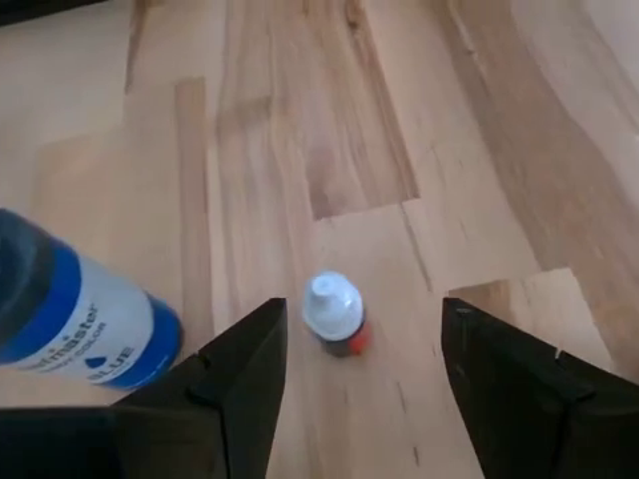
If the image were mirrored left-to-right, which side would the small bottle at 333,316 be on relative to the blue-labelled bottle at 21,313, left or right?
Left
Which sits closer to the frame's right border: the blue-labelled bottle at 21,313 or the small bottle at 333,316?
The small bottle
